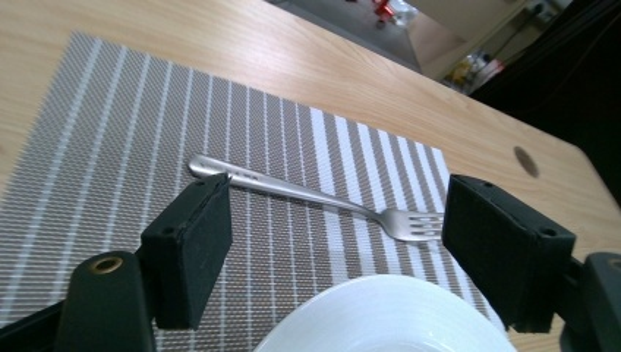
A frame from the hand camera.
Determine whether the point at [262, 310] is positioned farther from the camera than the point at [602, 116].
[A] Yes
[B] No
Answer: [B] No
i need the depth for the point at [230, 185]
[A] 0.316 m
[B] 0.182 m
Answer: [B] 0.182 m
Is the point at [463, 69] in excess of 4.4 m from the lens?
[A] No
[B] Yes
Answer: [A] No
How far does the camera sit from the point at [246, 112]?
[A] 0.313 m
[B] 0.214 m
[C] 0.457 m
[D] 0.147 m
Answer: [B] 0.214 m
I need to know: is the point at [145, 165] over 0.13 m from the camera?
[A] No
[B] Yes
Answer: [B] Yes
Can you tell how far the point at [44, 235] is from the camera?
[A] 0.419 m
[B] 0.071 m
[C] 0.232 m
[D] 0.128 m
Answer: [D] 0.128 m
